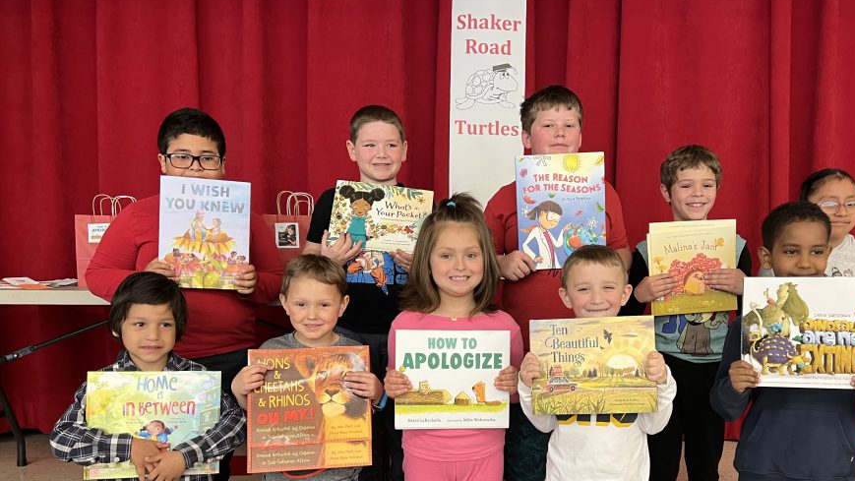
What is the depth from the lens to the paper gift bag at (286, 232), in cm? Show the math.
Opposite edges: (296, 191), (281, 264)
True span across the line of sight ~ 36.2 cm
Apparent span = sqrt((296 - 281)**2 + (264 - 191)**2) = 75 px
Focal length ~ 680 px
Distance from the camera = focal length * true span / apparent span = 680 * 36.2 / 75 = 328.2 cm
